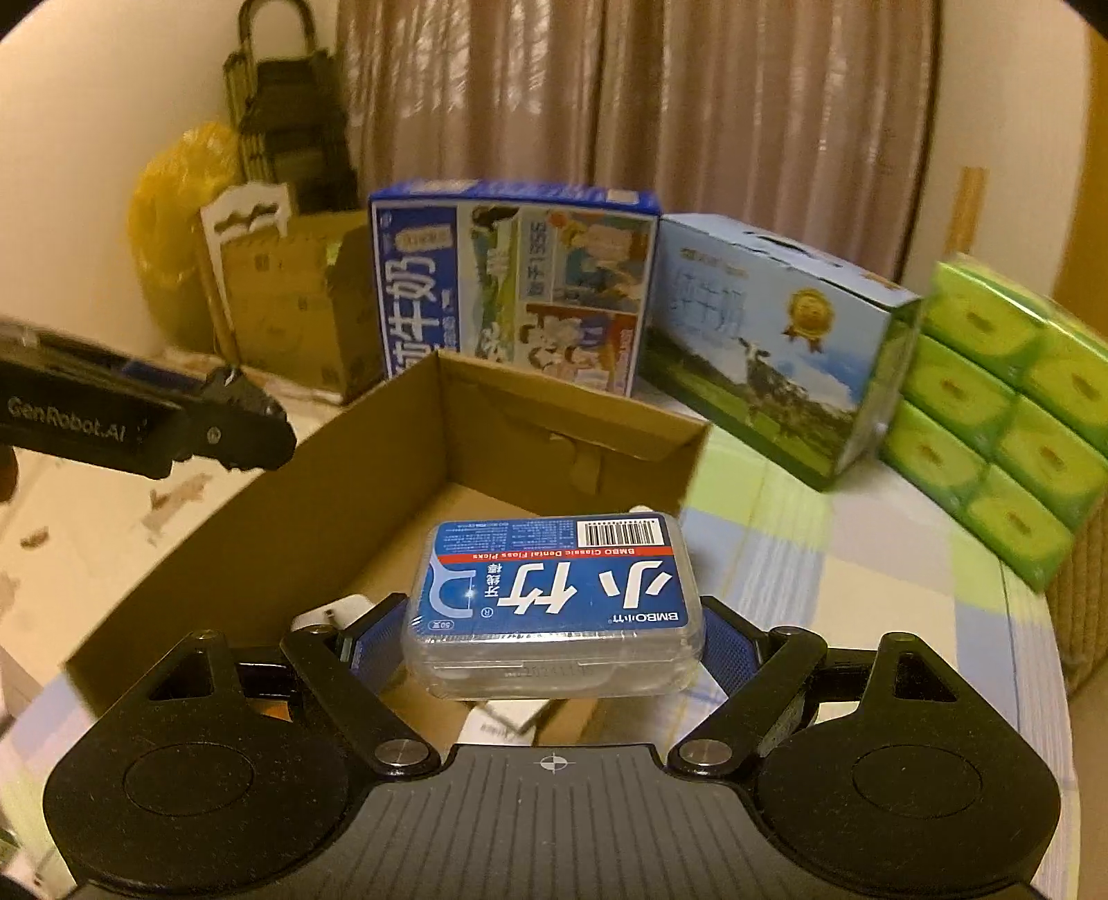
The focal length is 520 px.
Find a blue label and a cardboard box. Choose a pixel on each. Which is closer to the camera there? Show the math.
Blue label: at (582, 573), depth: about 13.1 cm
Cardboard box: at (517, 273), depth: about 46.6 cm
Depths: 13.1 < 46.6
Closer: blue label
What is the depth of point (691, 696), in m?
0.306
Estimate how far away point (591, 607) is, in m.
0.123
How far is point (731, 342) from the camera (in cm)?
49.2
